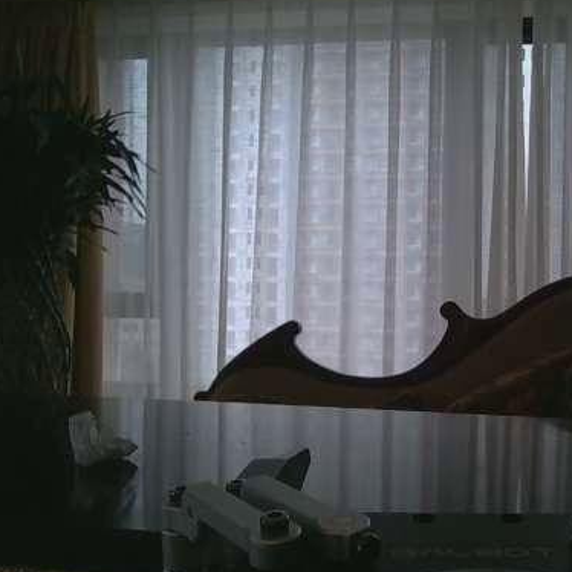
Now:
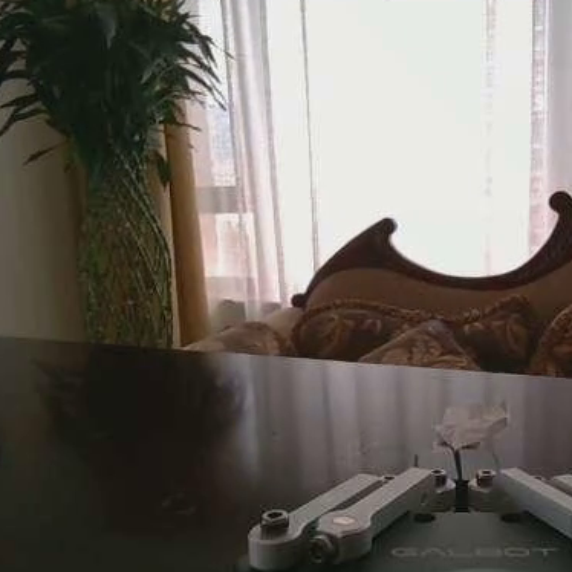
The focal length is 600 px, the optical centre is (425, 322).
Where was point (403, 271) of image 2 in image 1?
[305, 370]
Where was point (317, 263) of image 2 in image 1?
[221, 365]
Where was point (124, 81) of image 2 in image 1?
[47, 184]
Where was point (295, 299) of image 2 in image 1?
[199, 395]
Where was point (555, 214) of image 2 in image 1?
[446, 321]
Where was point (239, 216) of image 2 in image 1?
[145, 321]
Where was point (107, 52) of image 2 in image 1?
[34, 157]
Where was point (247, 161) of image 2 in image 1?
[158, 267]
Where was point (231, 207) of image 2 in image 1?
[137, 311]
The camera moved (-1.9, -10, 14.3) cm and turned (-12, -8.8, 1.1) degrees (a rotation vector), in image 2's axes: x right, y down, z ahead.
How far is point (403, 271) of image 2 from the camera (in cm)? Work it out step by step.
Same point in image 1: (305, 370)
Lens distortion: small
Corrected for the turn = (305, 370) rotated by (12, 8.8, -1.1) degrees = (398, 245)
Disparity in y = 245 - 271 = -26 px
Pixels from centre = 245 - 322 = -77 px
Depth = (focal length * move down - pixels from centre * move ahead) / disparity = (600 * (-10) - (-77) * 14.3) / (-26) = (-6000 - (-1101.1)) / (-26) = -4898.9 / (-26) = 188.4 cm
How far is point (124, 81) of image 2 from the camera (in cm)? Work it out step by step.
Same point in image 1: (47, 184)
Lens distortion: too large to triangulate
Depth ≈ 186.1 cm
